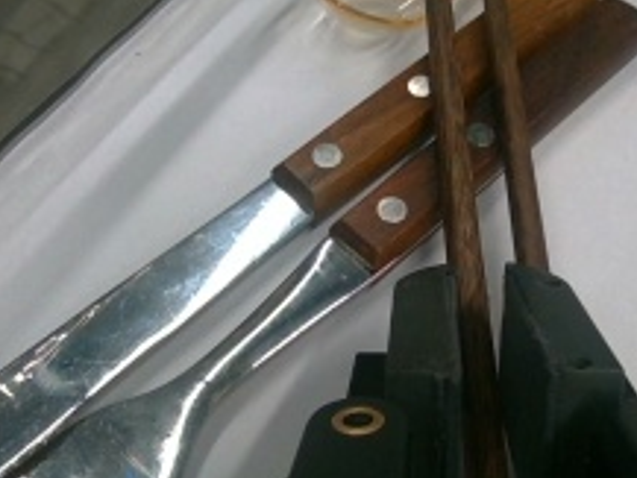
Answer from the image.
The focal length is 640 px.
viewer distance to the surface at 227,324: 4.7 in
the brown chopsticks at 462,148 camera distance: 4.6 in
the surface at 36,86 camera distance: 5.6 in
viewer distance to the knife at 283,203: 5.0 in
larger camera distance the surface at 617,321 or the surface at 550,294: the surface at 617,321
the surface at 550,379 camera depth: 2.7 in
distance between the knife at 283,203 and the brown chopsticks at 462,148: 1.4 in
